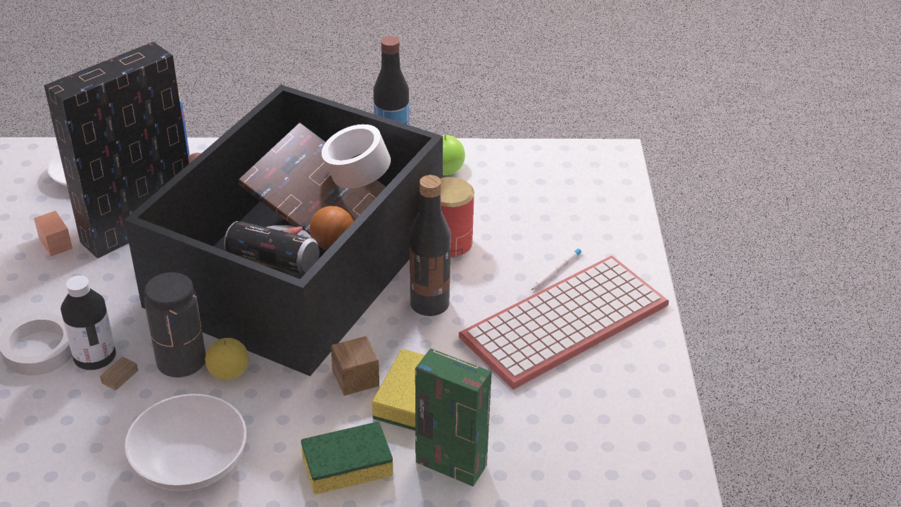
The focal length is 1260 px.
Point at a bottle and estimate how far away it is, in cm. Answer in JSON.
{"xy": [430, 252], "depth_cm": 180.8}
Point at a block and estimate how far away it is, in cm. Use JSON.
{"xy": [355, 365], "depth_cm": 173.5}
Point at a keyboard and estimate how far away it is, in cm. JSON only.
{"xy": [562, 321], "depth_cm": 186.0}
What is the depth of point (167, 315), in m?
1.70
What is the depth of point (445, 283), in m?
1.86
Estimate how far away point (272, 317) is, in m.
1.75
